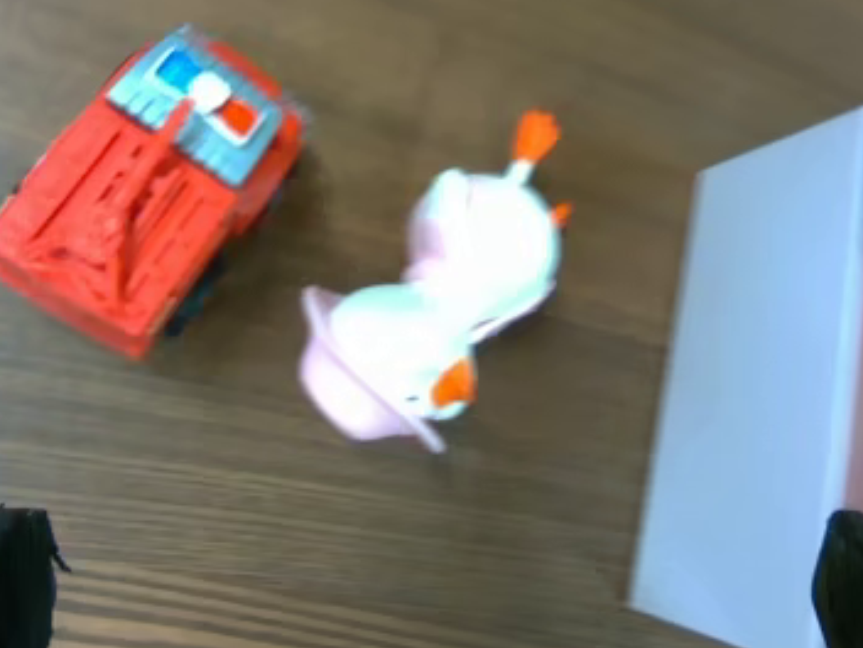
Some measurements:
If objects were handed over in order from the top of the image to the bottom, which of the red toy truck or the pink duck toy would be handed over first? the red toy truck
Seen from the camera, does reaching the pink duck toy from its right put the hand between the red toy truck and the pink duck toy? no
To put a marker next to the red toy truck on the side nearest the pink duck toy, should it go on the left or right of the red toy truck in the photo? right
